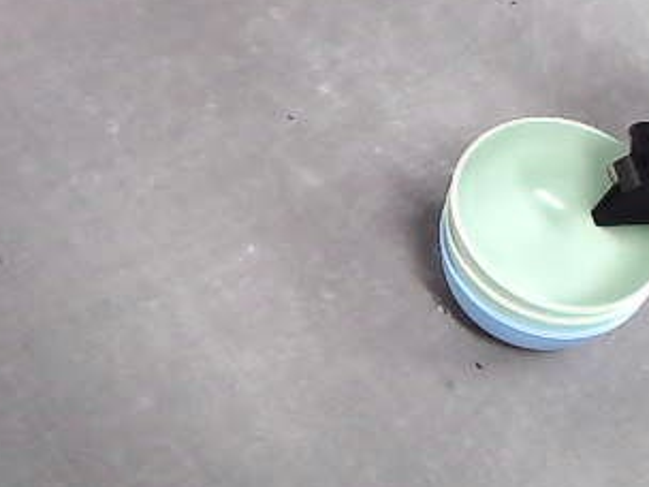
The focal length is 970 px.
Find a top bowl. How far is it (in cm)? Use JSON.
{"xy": [530, 180], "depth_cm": 63.3}
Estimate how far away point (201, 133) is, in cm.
70.4
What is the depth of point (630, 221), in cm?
60.6
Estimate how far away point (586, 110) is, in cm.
76.0
